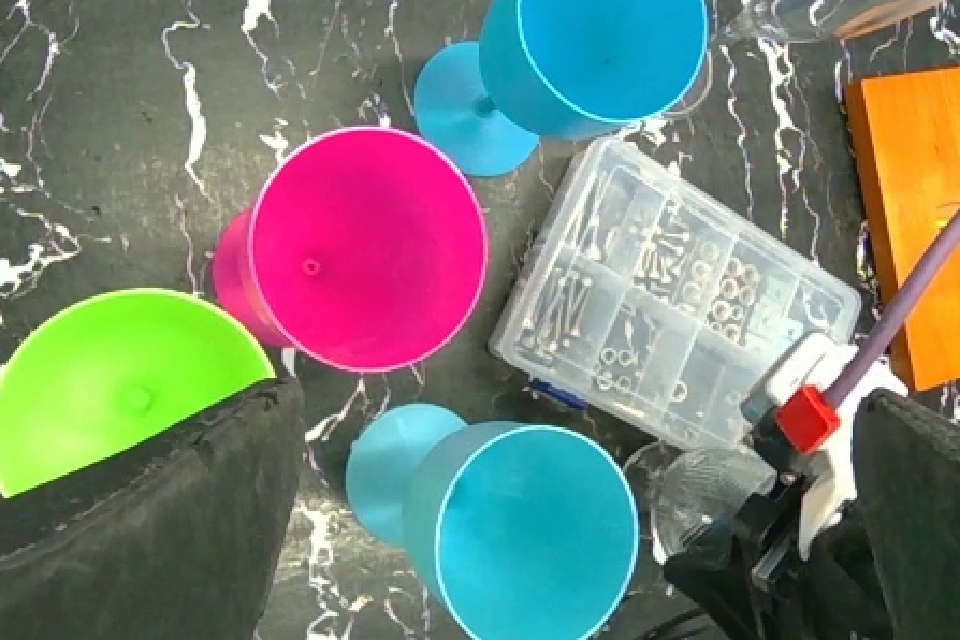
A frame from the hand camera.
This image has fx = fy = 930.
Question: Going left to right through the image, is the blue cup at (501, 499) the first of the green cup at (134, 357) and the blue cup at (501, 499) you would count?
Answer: no

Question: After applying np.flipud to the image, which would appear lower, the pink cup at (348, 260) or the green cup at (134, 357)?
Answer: the pink cup

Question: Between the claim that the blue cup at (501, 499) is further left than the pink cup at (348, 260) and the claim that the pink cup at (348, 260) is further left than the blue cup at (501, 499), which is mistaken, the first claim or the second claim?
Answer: the first claim

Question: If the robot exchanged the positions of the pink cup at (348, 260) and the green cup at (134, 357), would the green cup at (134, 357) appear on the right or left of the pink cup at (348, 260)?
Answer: right

